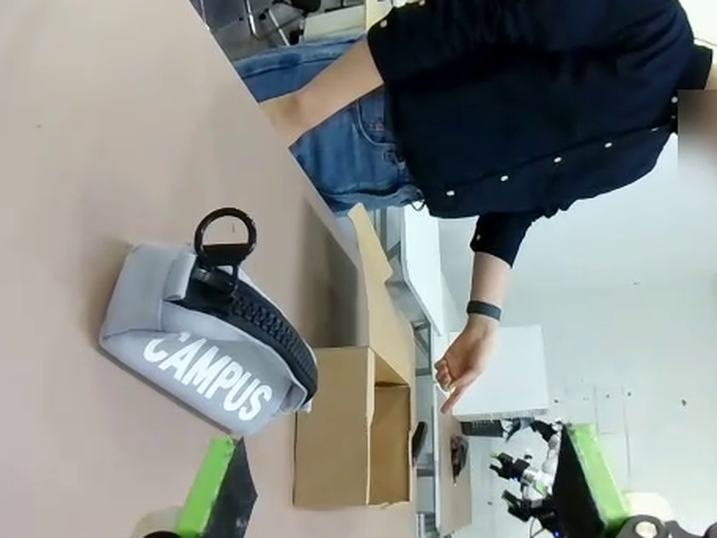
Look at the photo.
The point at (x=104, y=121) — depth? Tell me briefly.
Seen from the camera, the point at (x=104, y=121) lies at a depth of 14.3 in.
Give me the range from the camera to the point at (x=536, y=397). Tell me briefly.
The estimated depth of the point at (x=536, y=397) from the camera is 92.4 in.
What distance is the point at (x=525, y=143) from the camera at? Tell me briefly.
The z-distance from the camera to the point at (x=525, y=143) is 31.3 in.
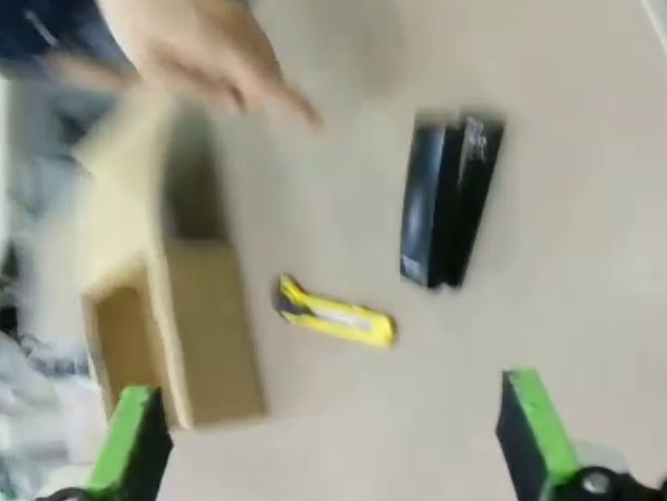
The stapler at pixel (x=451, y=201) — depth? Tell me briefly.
Seen from the camera, the stapler at pixel (x=451, y=201) lies at a depth of 14.9 in.
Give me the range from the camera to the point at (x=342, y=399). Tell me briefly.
The estimated depth of the point at (x=342, y=399) from the camera is 20.3 in.
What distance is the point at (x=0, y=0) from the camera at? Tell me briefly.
The z-distance from the camera to the point at (x=0, y=0) is 24.3 in.
